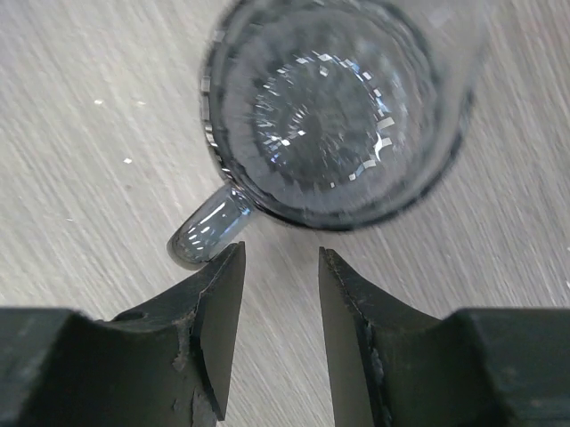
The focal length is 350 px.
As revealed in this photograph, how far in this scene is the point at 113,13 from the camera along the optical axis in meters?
0.18

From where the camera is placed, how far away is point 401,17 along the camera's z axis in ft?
0.58

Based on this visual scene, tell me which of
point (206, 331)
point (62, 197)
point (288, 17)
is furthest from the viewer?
point (62, 197)

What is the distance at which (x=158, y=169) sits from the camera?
194mm

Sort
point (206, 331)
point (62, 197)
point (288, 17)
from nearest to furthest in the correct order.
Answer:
point (206, 331)
point (288, 17)
point (62, 197)

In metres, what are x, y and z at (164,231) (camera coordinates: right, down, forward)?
(-0.070, 0.011, 0.201)

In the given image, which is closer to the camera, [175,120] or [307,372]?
[175,120]

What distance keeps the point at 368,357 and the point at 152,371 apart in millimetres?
37

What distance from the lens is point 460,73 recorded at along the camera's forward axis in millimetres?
183

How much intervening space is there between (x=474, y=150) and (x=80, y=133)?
21.8 cm

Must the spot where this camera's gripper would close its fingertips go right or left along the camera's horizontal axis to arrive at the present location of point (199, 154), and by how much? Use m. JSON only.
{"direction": "left", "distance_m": 0.045}

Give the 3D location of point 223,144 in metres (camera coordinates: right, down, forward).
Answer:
(-0.034, -0.037, 0.188)

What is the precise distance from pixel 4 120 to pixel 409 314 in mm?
227

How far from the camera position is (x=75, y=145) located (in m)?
0.19

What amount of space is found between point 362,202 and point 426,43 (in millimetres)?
89

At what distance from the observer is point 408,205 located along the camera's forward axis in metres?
0.20

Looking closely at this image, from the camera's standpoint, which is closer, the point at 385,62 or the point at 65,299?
the point at 385,62

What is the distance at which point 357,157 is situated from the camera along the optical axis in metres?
0.19

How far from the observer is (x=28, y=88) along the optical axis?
0.19m

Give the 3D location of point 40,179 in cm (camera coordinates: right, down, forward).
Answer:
(-14.0, -1.9, 19.6)

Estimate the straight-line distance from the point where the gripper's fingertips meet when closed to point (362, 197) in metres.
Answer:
0.07

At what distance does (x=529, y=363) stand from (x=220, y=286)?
0.08 meters

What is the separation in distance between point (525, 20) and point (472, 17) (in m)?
0.03

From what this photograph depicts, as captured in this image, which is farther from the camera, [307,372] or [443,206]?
[307,372]

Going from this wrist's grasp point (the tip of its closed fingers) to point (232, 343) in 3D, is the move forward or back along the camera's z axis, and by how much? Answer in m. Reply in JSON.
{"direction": "back", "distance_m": 0.021}

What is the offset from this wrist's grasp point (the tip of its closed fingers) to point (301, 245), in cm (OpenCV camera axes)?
(1.1, 0.0, 5.2)

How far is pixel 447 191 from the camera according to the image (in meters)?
0.20
